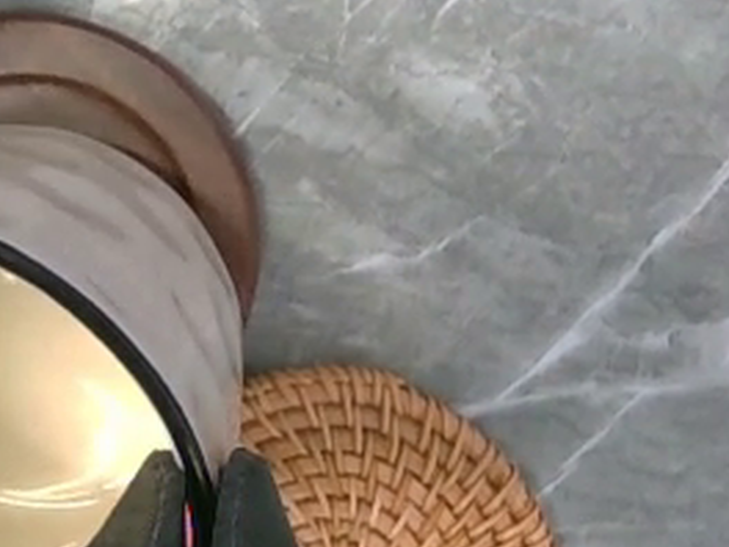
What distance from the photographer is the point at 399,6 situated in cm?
21.5

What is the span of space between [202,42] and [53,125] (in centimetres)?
3.3

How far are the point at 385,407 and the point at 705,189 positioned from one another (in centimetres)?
7.7

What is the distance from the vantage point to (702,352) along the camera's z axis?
229mm

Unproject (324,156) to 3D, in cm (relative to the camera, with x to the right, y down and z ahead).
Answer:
(-0.8, -2.3, 21.9)

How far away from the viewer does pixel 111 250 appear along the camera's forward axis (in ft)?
0.457

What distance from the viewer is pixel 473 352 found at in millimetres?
227

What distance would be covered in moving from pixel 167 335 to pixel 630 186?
120 millimetres

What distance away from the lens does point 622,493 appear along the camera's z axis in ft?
0.766

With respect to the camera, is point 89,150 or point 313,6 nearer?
point 89,150

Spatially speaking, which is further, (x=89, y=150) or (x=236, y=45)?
(x=236, y=45)

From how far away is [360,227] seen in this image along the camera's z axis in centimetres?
22.2

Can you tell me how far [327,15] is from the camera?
0.705ft

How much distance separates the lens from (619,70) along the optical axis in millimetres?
219

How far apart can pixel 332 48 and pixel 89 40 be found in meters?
0.047

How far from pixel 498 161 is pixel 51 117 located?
8.9 centimetres

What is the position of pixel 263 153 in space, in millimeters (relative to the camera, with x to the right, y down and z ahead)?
(-21, -24, 218)

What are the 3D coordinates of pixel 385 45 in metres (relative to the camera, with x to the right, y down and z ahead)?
(0.003, -0.044, 0.216)

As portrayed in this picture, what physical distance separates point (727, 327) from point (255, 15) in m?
0.114

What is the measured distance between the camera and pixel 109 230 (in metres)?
0.144
